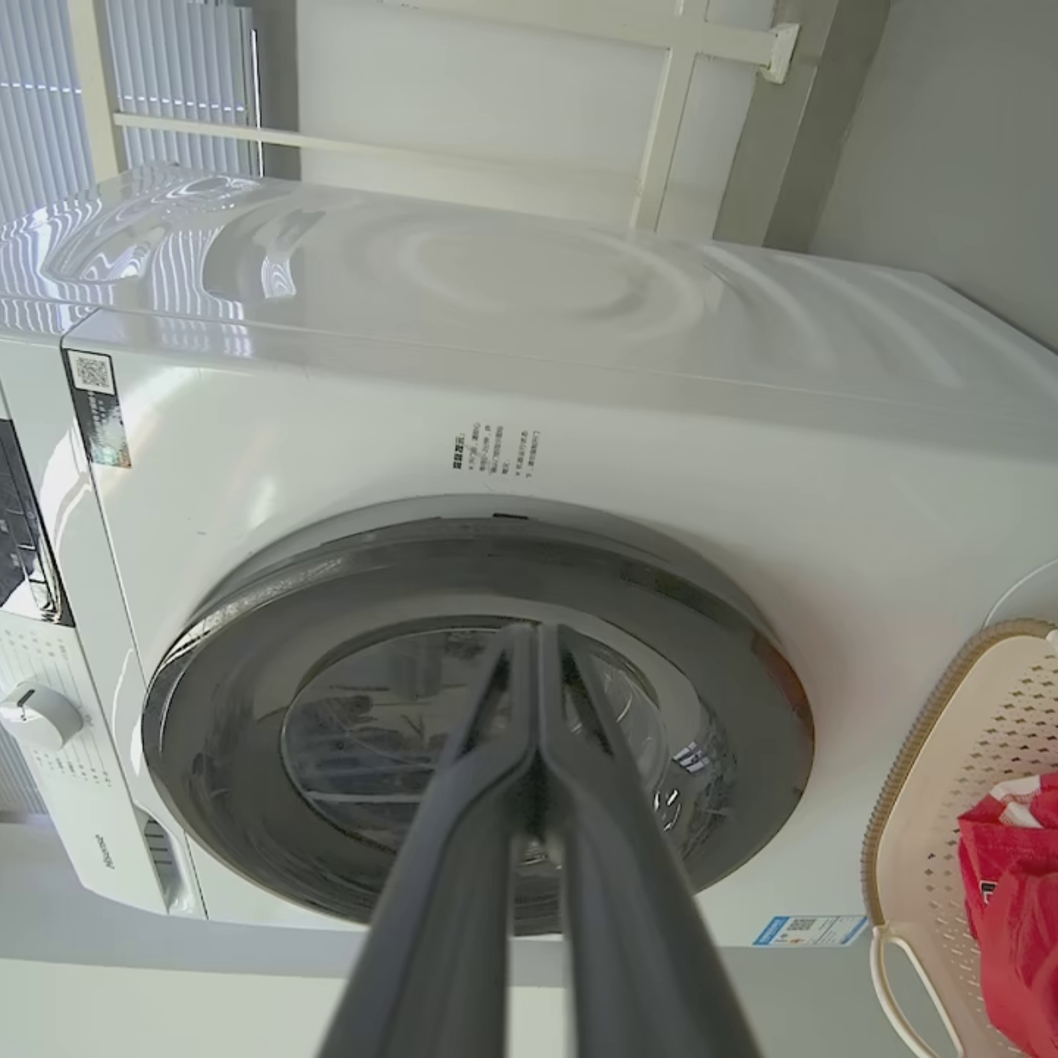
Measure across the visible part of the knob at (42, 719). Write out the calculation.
Real size ≈ 5.4 cm
Edges: (14, 691), (66, 743)
Size in the image = sqrt((66 - 14)^2 + (743 - 691)^2) = 74 px
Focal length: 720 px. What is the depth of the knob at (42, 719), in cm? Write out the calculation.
Depth = focal length * real size / size in the image = 720 * 5.4 / 74 = 52.5 cm
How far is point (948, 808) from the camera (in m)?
0.528
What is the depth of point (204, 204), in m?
0.603
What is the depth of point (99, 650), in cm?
49.7
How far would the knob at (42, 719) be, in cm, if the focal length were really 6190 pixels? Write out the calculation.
Depth = focal length * real size / size in the image = 6190 * 5.4 / 74 = 451.7 cm
